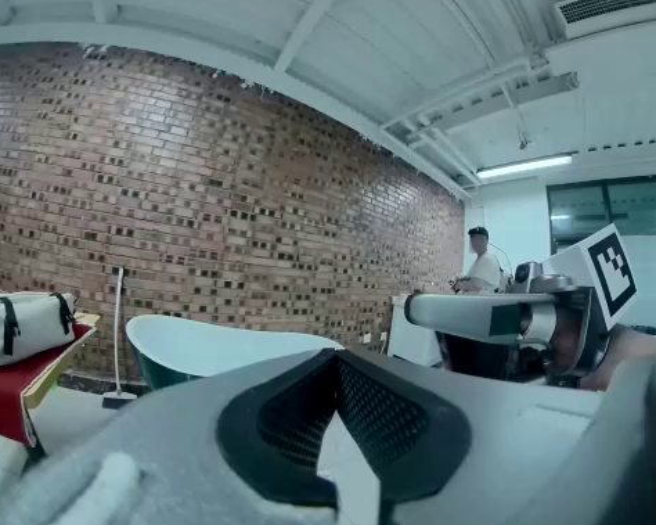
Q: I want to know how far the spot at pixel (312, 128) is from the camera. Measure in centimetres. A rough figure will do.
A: around 162 centimetres
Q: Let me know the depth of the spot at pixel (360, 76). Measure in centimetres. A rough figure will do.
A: around 154 centimetres
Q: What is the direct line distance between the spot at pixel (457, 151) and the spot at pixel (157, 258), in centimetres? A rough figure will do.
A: around 310 centimetres
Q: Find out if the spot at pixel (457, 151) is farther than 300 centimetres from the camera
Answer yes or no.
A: no
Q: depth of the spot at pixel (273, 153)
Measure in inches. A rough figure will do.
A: around 58 inches
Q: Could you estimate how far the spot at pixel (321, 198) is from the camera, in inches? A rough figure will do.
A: around 68 inches
